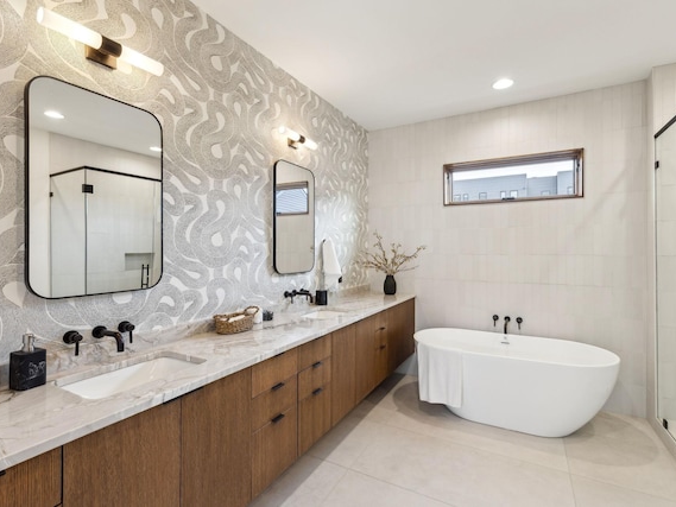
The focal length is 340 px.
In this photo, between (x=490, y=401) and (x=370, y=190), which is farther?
(x=370, y=190)

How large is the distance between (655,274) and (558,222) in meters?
0.78

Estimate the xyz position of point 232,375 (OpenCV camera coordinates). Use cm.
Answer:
(-45, 52, 146)

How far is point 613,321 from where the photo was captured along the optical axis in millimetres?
2823

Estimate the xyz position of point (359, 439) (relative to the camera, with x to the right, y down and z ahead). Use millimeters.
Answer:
(157, 1329, 2428)

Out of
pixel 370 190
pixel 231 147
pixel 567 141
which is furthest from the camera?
pixel 370 190

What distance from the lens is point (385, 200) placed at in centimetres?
387

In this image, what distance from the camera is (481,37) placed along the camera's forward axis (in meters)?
2.20

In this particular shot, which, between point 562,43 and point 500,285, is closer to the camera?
point 562,43

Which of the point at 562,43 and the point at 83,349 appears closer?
the point at 83,349

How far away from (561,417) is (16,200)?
10.7 feet

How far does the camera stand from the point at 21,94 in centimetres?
133

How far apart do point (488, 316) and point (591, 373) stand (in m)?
1.11

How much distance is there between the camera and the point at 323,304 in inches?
115

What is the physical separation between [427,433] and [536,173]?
8.21ft

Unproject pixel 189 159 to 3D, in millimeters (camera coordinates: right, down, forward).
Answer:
(-826, -525, 1933)

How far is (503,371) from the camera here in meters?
2.46

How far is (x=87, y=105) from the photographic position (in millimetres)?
1519

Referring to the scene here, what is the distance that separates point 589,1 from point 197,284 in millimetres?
2727

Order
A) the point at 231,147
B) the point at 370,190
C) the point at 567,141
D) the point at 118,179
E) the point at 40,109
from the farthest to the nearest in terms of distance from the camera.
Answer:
the point at 370,190, the point at 567,141, the point at 231,147, the point at 118,179, the point at 40,109

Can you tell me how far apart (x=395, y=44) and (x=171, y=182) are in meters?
1.70

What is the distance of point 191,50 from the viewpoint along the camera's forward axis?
6.38 ft

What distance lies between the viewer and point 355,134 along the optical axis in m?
3.72
